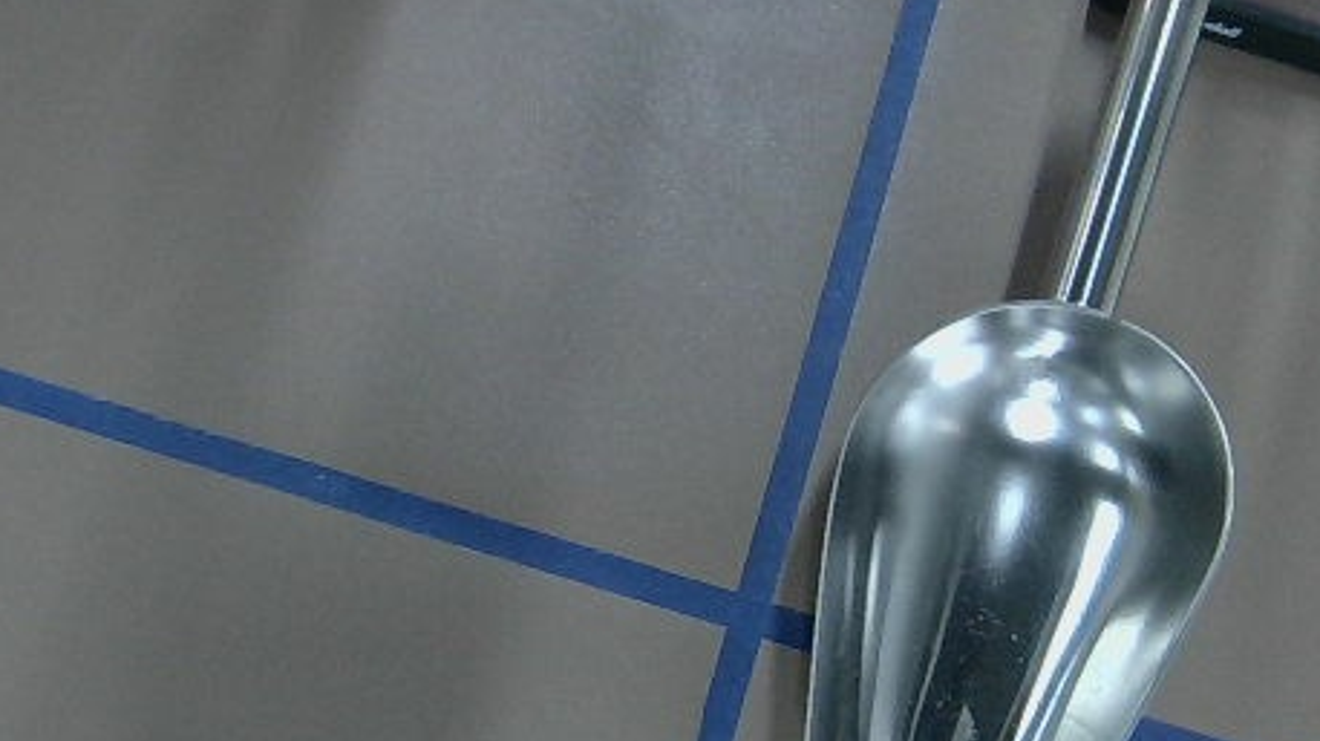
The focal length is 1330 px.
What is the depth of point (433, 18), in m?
0.386
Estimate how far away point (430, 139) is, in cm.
38.1
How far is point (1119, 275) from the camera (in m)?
0.339
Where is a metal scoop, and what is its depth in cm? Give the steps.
Pixel: (1030, 506)
Edges: (920, 345), (1229, 500)
Size in the image = sqrt((1229 - 920)**2 + (500 - 345)**2) = 346 px
Real size ~ 8.3 cm
Distance from the camera = focal length * real size / size in the image = 1330 * 8.3 / 346 = 31.9 cm
